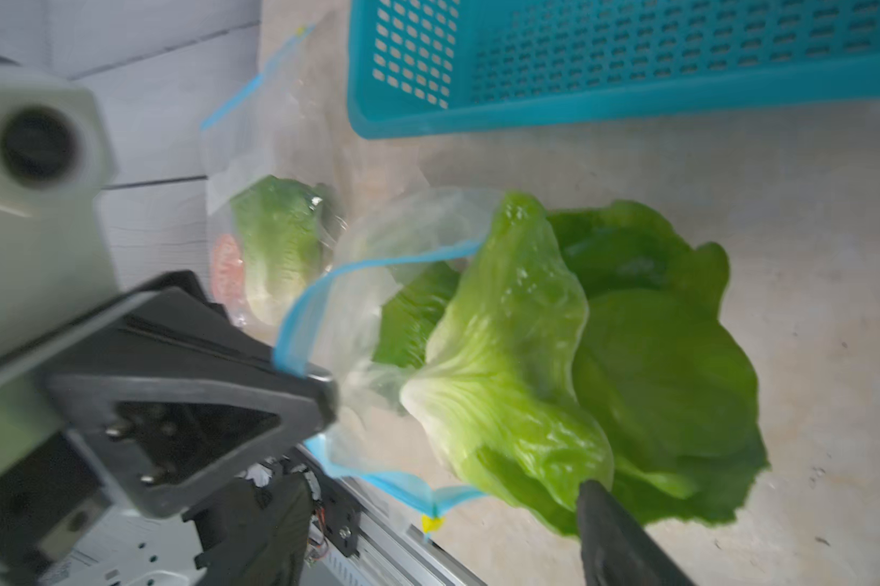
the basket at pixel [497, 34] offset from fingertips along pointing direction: 30.7 centimetres
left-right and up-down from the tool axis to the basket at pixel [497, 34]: 4.2 centimetres right and 12.9 centimetres up
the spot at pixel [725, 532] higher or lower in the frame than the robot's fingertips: lower
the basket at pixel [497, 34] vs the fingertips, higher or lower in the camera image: higher
